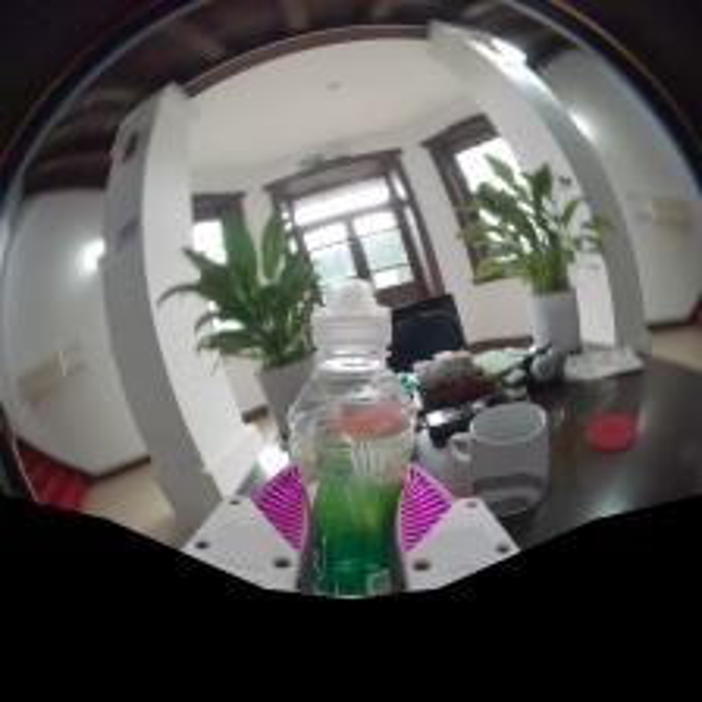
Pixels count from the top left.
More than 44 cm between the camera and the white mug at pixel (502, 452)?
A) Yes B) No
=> B
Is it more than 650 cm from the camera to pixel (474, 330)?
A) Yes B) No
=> B
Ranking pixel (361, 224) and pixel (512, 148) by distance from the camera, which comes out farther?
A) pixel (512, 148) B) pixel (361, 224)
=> B
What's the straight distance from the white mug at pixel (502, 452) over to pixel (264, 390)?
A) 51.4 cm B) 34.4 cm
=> A
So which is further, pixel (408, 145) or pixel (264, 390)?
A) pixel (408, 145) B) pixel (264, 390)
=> A
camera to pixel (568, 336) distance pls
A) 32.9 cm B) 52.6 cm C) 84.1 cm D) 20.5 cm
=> B
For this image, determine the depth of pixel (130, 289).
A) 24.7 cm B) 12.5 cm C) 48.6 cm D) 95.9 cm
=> D
